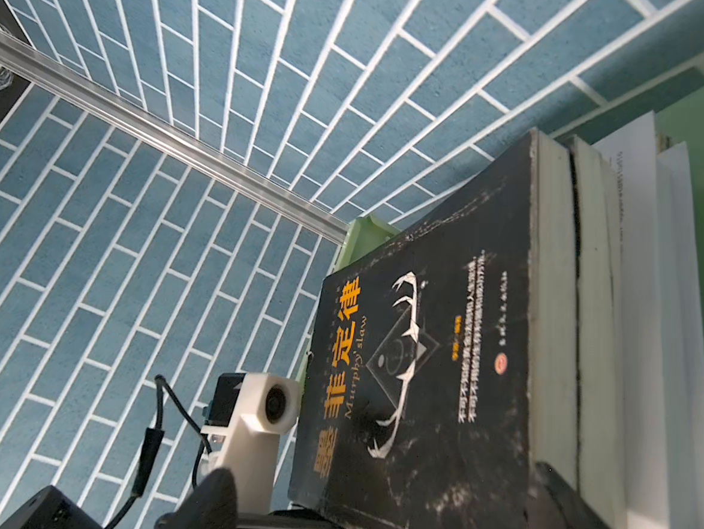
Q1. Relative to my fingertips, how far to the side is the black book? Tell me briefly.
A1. About 2.6 cm right.

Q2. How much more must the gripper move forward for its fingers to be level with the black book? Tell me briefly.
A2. 4.8 cm in the pointing direction.

